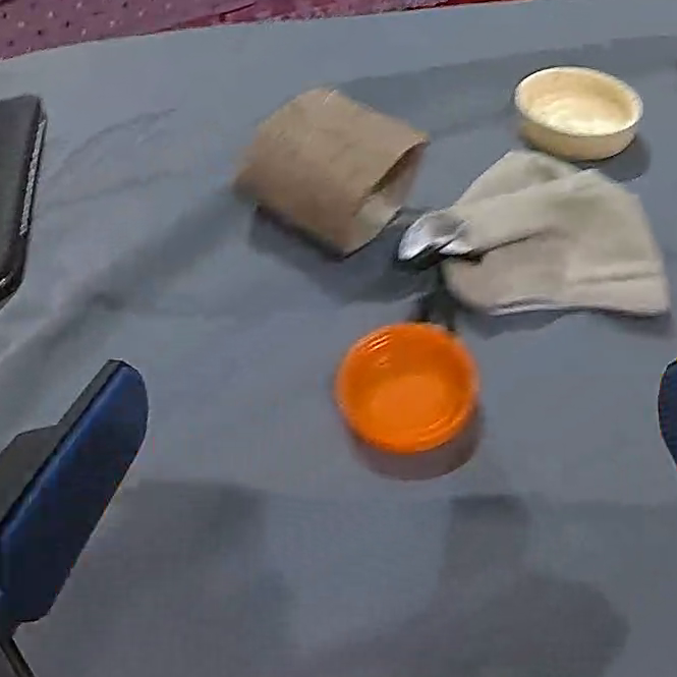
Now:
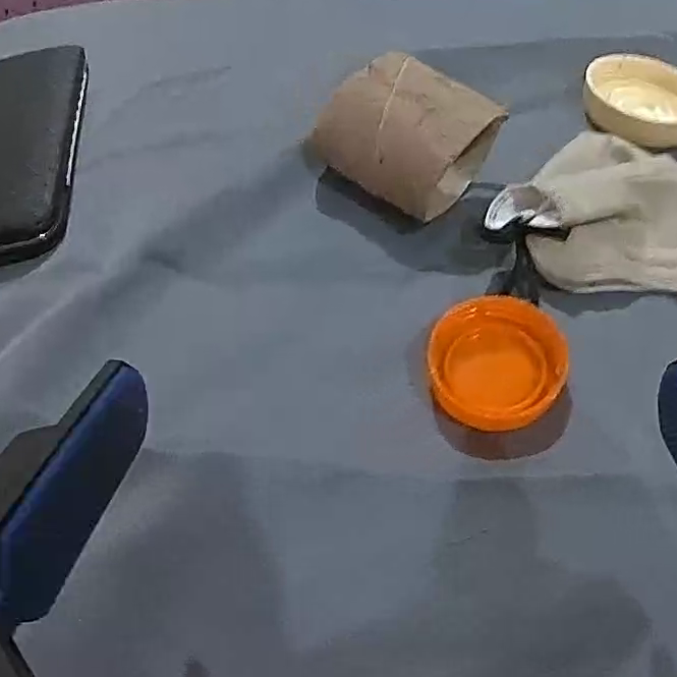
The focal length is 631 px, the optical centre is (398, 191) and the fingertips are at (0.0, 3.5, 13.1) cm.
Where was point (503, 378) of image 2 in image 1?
[414, 402]
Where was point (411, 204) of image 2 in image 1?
[334, 235]
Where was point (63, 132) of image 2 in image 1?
[20, 182]
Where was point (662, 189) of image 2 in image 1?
[585, 206]
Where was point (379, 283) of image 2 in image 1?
[304, 314]
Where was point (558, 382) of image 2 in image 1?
[468, 404]
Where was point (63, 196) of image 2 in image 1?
[20, 244]
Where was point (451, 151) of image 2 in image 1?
[367, 183]
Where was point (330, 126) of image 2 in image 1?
[256, 165]
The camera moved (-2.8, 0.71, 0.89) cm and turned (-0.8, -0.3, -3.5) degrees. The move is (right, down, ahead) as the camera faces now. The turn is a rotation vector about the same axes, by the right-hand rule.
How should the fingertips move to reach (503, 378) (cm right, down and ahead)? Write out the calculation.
In image 1: (414, 402)
Lens distortion: small
Without the rotation = (414, 402) rotated by (0.8, 0.3, 3.5) degrees = (405, 393)
Parallax in x = 405 - 503 = -98 px
Pixels from centre = 405 - 398 = 7 px
Depth = (focal length × move right - pixels from centre × move ahead) / parallax = (631 × (-2.8) - 7 × 0.89) / (-98) = (-1766.8 - 6.23) / (-98) = -1773.03 / (-98) = 18.1 cm
Right of the camera ≈ 3.2 cm
Down from the camera ≈ 5.6 cm
From the fingertips = (right, down, depth) - fingertips = (3.2, 5.6, 18.1) - (0.0, 3.5, 13.1) = (3.2, 2.1, 5.0) cm
Between the fingers? no
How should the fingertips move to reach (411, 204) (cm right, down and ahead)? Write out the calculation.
In image 1: (334, 235)
Lens distortion: small
Without the rotation = (334, 235) rotated by (0.8, 0.3, 3.5) degrees = (335, 222)
Parallax in x = 335 - 411 = -76 px
Pixels from centre = 335 - 398 = -63 px
Depth = (focal length × move right - pixels from centre × move ahead) / parallax = (631 × (-2.8) - (-63) × 0.89) / (-76) = (-1766.8 - (-56.07)) / (-76) = -1710.73 / (-76) = 22.5 cm
Right of the camera = (x - centre x) × depth / focal length = (411 - 398) × 22.5 / 631 = 0.5 cm
Down from the camera = (y - centre y) × depth / focal length = (204 - 191) × 22.5 / 631 = 0.5 cm
From the fingertips = (right, down, depth) - fingertips = (0.5, 0.5, 22.5) - (0.0, 3.5, 13.1) = (0.5, -3.0, 9.4) cm
Between the fingers? no
